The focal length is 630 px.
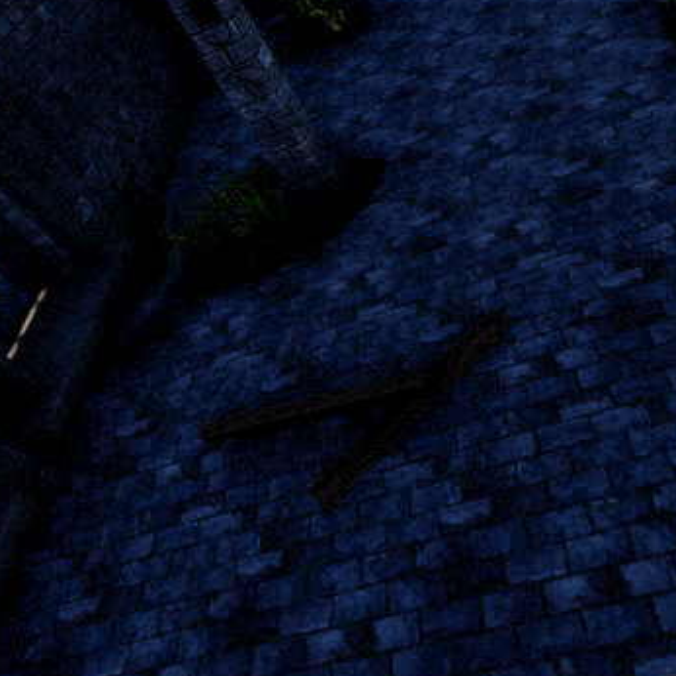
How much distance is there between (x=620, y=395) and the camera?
13.6ft

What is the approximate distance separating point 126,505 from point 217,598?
53.8 inches

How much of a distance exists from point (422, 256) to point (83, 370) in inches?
131

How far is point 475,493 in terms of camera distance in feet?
13.9

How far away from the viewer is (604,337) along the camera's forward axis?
4429 mm

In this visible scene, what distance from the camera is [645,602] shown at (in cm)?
344

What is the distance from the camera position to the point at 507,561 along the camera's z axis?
3914 mm

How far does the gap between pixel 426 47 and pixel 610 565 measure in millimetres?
7221

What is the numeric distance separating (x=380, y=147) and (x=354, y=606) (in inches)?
197

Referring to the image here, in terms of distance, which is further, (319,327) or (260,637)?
(319,327)

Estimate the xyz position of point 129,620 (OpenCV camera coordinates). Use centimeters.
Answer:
(-140, 190, 498)

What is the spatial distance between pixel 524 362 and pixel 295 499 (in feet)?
6.42

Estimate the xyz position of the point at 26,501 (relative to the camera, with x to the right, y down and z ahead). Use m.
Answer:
(-2.34, 1.18, 5.44)

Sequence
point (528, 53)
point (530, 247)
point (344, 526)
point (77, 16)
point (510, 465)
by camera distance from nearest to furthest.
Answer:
point (510, 465)
point (344, 526)
point (530, 247)
point (528, 53)
point (77, 16)

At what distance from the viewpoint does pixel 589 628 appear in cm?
351

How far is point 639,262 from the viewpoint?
4.64m

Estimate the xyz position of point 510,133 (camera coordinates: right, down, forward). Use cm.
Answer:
(188, -221, 633)

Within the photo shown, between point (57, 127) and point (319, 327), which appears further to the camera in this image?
point (57, 127)

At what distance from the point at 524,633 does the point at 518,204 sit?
356cm

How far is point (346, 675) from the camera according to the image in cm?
402

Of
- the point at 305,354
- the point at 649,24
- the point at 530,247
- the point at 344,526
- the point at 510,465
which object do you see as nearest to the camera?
the point at 510,465

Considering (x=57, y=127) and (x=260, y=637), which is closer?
(x=260, y=637)

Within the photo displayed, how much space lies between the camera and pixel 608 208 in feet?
16.8
